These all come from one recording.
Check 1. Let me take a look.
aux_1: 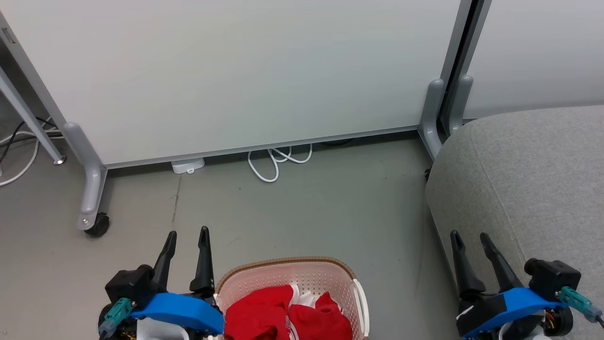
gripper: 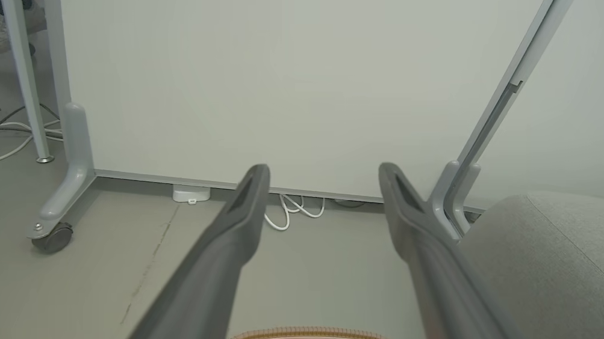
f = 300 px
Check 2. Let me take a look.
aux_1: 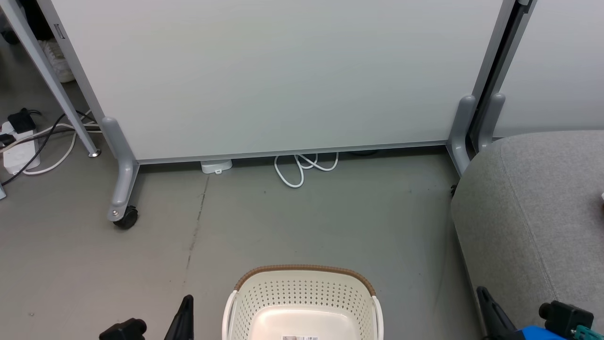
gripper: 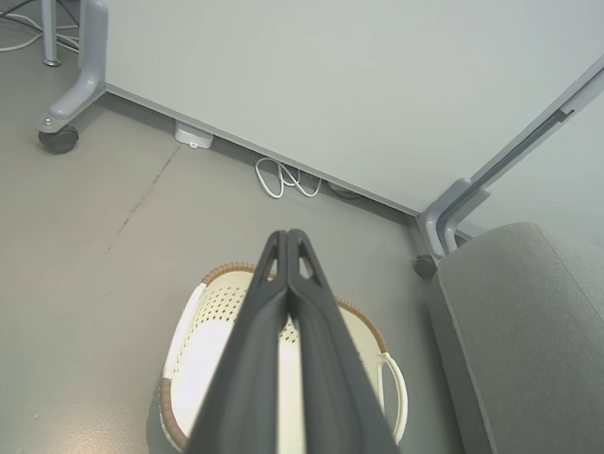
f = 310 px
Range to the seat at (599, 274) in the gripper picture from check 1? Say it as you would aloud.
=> thirty-eight centimetres
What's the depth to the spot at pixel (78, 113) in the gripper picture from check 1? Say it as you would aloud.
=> sixty-six centimetres
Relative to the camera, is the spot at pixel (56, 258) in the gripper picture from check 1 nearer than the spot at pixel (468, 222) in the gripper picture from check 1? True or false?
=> true
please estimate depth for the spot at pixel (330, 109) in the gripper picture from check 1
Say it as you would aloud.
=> seventy centimetres
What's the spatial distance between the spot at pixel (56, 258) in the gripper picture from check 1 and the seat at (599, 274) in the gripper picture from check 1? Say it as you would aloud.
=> ninety-five centimetres
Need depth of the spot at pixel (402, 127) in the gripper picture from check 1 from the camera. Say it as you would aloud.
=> seventy-five centimetres
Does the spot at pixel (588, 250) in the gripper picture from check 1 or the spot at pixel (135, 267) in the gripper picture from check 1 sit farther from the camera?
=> the spot at pixel (135, 267) in the gripper picture from check 1
